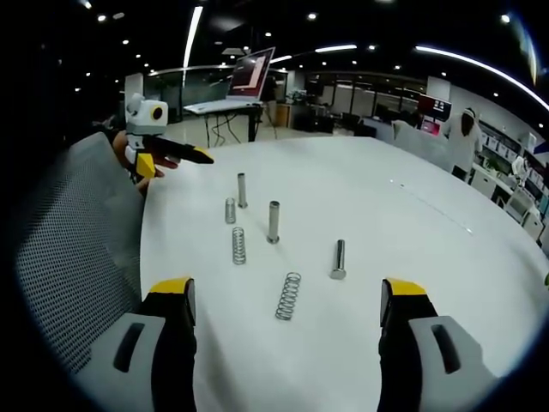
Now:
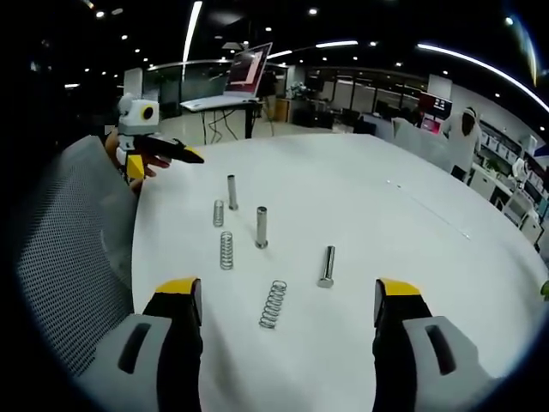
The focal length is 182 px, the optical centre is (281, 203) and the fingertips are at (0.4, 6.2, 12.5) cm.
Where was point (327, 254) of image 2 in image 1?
[338, 247]
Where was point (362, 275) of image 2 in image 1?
[371, 268]
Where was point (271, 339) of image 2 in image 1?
[286, 332]
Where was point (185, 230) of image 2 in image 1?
[195, 228]
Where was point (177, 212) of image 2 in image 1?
[185, 212]
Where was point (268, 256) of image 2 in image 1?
[280, 250]
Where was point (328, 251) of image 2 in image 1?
[338, 244]
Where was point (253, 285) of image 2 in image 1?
[266, 279]
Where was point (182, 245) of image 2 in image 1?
[192, 242]
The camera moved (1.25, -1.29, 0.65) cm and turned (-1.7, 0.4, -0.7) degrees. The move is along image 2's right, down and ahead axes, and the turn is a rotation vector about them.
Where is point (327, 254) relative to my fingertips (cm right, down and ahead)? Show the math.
Match in image 1: (338, 247)
Lens distortion: small
Without the rotation = (338, 247) rotated by (1.7, -0.4, 0.7) degrees = (336, 242)
Parallax in y = 242 − 254 = -12 px
Pixels from centre = 242 − 203 = 39 px
Depth = (focal length × move down − pixels from centre × move ahead) / parallax = (182 × (-1.29) − 39 × 0.65) / (-12) = (-234.78 − 25.35) / (-12) = -260.13 / (-12) = 21.7 cm
Right of the camera ≈ 5.8 cm
Down from the camera ≈ 6.4 cm
Offset = (right, down, depth) − fingertips = (5.8, 6.4, 21.7) − (0.4, 6.2, 12.5) = (5.4, 0.2, 9.2) cm
Between the fingers? no
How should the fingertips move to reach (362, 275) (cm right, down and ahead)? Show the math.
Match in image 1: (371, 268)
Lens distortion: too large to triangulate
Depth ≈ 20.1 cm
Right of the camera ≈ 10.2 cm
Down from the camera ≈ 9.2 cm
Offset = (right, down, depth) − fingertips = (10.2, 9.2, 20.1) − (0.4, 6.2, 12.5) = (9.8, 3.0, 7.6) cm
Between the fingers? no
